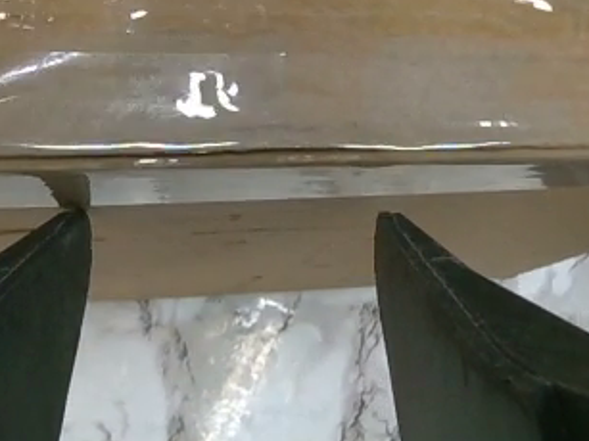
As seen in the photo, which lies farther from the camera: point (238, 346) or point (217, 94)?
Point (238, 346)

Depth of point (50, 188) from the viewer? Answer in millimeters.
126 millimeters

Which one's nearer, point (31, 142) or point (566, 22)?
Point (31, 142)

Can you tell how far point (60, 294) is from the camera? Answer in millimeters.
126 millimeters

How far back from the lens is point (294, 6)? Answer in millimeters.
128 millimeters

How far off is point (31, 142) from point (60, 294)? Answer in millimeters.
28 millimeters

